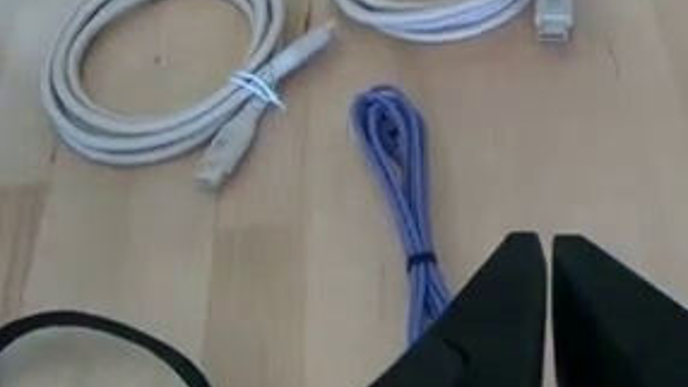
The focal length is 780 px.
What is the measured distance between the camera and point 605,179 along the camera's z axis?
355mm

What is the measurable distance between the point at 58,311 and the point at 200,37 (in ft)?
0.56

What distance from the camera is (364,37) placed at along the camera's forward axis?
1.424 ft

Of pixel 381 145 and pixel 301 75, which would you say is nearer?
pixel 381 145

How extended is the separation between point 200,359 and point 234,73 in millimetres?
148

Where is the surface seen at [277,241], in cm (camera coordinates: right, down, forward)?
(-3.0, 2.2, 38.7)

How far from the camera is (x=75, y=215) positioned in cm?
42.7

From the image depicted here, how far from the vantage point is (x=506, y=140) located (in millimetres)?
379

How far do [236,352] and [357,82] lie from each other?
14.9 cm

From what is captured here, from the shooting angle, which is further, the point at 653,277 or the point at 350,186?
the point at 350,186

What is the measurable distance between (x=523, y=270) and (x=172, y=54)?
0.40 m

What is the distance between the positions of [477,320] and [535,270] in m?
0.02

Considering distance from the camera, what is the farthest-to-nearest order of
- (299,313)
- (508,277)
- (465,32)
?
(465,32) > (299,313) > (508,277)

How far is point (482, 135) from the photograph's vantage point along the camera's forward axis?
1.258 feet

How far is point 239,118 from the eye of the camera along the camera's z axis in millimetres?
420

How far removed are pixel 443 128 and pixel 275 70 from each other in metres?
0.10

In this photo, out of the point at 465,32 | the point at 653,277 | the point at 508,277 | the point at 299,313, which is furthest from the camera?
the point at 465,32

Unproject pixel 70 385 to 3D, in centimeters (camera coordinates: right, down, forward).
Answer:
(-11.9, 8.5, 38.1)

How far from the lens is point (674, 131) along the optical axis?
0.36 m

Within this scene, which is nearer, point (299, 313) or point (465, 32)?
point (299, 313)

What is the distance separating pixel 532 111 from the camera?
0.38 meters

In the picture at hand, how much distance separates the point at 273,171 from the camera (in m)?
0.41

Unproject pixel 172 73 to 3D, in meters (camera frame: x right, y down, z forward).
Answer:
(-0.094, -0.068, 0.457)
